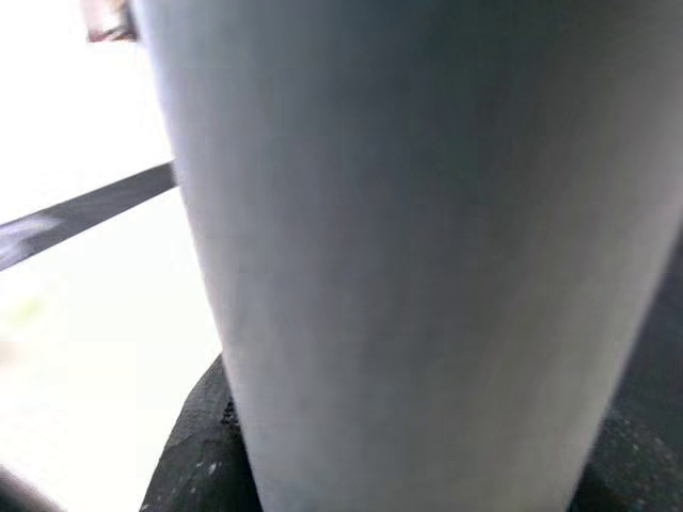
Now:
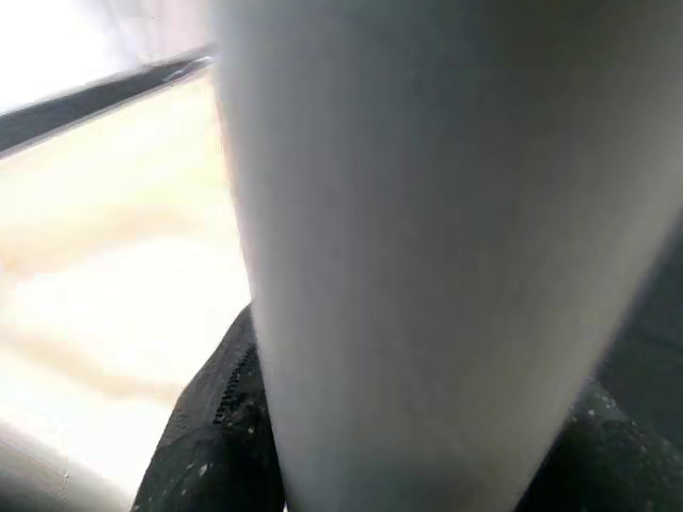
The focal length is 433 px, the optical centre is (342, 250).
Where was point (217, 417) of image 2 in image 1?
on the gripper
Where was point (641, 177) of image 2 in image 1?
[562, 348]
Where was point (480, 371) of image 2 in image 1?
out of view
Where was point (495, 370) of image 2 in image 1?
out of view
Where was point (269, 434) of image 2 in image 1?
out of view
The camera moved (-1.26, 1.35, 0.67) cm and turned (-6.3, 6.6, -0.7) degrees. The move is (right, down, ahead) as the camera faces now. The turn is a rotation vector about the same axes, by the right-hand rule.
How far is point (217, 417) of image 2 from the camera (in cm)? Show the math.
Match in image 1: it moves with the camera, so can't triangulate
Estimated depth ≈ 5.8 cm
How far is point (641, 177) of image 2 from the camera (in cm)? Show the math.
Match in image 1: (562, 348)
Lens distortion: small
Corrected for the turn = (562, 348) rotated by (6.3, -6.6, 0.7) degrees = (498, 298)
Disparity in x = 498 - 641 = -143 px
Pixels from centre = 498 - 342 = 156 px
Depth = (focal length · move right - pixels from centre · move ahead) / disparity = (433 · (-1.26) - 156 · 0.67) / (-143) = (-545.58 - 104.52) / (-143) = -650.1 / (-143) = 4.5 cm
